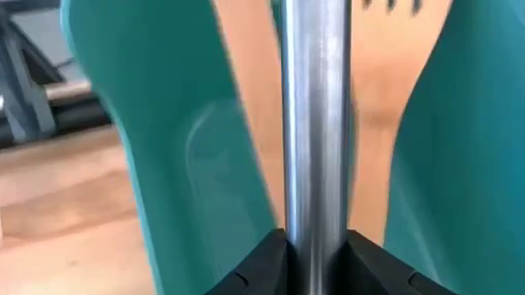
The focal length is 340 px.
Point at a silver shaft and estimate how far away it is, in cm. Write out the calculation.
Position in the image: (316, 18)
Edges: (285, 152), (346, 152)
Apparent size = 346 - 285 = 61 px
Actual size ~ 1.6 cm
Distance from the camera = focal length * actual size / apparent size = 340 * 1.6 / 61 = 8.9 cm
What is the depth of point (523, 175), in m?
0.158
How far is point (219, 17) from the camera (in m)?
0.131
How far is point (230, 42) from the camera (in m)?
0.133
